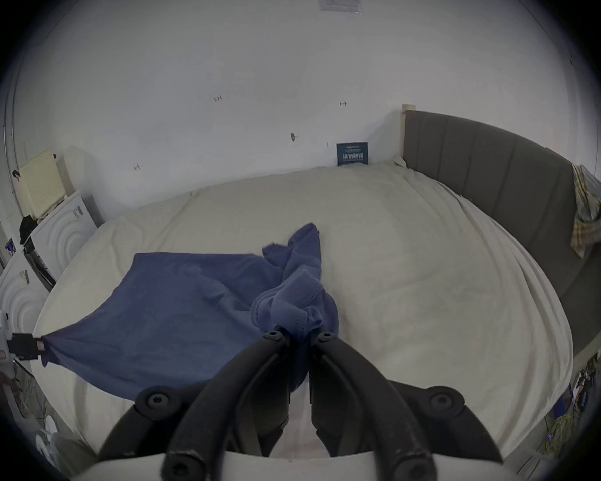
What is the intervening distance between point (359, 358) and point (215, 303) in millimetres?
307

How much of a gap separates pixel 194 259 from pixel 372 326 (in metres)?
0.41

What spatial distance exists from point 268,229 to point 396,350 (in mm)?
416

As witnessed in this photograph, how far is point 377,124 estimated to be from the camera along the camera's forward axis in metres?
0.86

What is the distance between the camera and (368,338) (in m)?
0.26

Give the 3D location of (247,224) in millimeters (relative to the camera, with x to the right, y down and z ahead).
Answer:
(-156, -47, 554)

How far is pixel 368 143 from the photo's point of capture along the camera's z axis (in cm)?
92.2

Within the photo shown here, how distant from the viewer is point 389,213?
0.50m

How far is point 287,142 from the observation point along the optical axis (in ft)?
2.96

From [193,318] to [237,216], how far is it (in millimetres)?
384

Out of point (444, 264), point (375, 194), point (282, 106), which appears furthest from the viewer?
point (282, 106)

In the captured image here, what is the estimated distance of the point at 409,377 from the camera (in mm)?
195

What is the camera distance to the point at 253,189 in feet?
2.61

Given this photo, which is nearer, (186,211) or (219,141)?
(186,211)

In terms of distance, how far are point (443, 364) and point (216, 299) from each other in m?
0.39

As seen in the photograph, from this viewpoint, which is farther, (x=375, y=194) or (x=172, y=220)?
(x=172, y=220)

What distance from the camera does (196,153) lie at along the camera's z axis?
877mm

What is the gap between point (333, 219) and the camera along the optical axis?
0.52 meters

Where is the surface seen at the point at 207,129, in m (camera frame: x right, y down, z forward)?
(-0.479, -0.576, 0.813)

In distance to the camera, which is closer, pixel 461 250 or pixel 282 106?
pixel 461 250

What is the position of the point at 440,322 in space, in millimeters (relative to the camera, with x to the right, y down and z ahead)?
(235, 135, 245)

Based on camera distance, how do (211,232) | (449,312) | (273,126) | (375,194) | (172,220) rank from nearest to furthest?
1. (449,312)
2. (211,232)
3. (375,194)
4. (172,220)
5. (273,126)

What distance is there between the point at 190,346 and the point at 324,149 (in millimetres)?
1000
